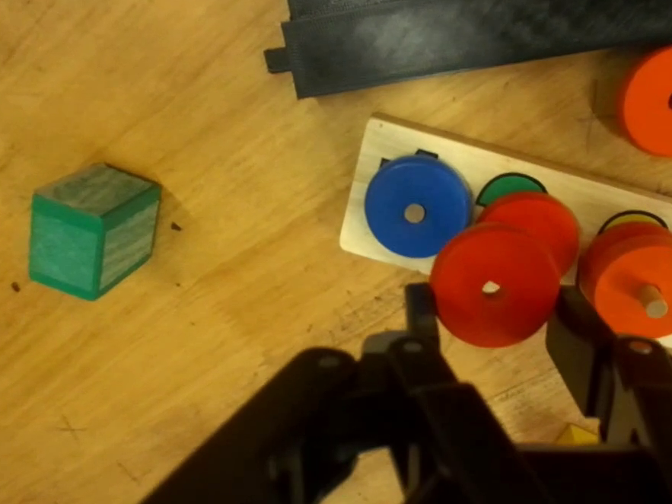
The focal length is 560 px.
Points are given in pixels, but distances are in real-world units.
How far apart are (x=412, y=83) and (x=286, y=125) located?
0.051 meters

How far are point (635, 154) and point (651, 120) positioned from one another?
1.8 centimetres

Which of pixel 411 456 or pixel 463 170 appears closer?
pixel 411 456

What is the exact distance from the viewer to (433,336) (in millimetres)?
133

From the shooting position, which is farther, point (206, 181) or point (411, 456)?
point (206, 181)

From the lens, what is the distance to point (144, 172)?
9.38 inches

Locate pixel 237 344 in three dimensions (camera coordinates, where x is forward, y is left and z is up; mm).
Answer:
(266, 45, -43)

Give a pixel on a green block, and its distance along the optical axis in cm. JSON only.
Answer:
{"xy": [68, 245], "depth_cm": 21.1}

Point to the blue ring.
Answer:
(418,184)

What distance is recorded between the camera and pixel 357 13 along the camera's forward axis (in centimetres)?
18.0

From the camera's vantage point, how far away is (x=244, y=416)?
0.104 metres

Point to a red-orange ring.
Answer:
(495, 314)

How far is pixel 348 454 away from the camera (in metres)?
0.120

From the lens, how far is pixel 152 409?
0.296m

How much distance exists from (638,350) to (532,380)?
12.7 centimetres

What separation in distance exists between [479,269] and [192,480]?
9.0cm

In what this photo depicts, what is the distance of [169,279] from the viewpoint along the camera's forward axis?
10.18 inches

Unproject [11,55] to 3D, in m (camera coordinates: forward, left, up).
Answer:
(0.231, 0.125, 0.076)

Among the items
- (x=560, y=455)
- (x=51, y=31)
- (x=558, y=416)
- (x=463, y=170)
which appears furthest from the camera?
(x=558, y=416)

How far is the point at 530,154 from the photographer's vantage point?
201mm

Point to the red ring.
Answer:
(547,218)
